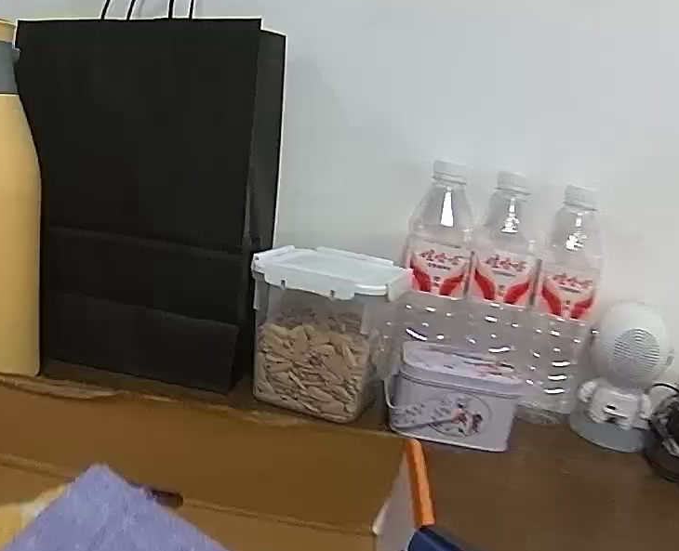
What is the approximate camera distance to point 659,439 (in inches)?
24.55

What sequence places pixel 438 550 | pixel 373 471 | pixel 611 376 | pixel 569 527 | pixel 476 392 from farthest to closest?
pixel 611 376, pixel 476 392, pixel 569 527, pixel 373 471, pixel 438 550

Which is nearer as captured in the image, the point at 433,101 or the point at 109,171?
the point at 109,171

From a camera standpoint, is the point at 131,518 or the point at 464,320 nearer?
the point at 131,518

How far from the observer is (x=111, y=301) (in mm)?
603

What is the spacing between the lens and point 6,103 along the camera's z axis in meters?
0.494

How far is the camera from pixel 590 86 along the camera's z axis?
2.064ft

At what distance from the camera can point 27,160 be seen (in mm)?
510

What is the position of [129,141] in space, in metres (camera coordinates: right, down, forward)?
(-0.180, -0.121, 0.584)

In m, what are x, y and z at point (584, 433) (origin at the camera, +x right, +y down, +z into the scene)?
(0.243, 0.143, 0.633)

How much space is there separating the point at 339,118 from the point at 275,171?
0.084 m

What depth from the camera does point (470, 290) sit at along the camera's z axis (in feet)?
2.065

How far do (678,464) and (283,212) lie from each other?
0.455m

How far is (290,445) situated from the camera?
39.7 centimetres

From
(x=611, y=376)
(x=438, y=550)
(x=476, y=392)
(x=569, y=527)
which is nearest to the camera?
(x=438, y=550)

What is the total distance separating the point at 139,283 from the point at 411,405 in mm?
261

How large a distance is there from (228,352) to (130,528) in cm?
31.3

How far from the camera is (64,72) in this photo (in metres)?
0.586

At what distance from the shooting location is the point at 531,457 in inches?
22.29

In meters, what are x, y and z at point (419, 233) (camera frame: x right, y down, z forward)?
(0.076, -0.039, 0.644)

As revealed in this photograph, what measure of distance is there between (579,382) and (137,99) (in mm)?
493

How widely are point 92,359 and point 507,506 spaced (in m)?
0.392
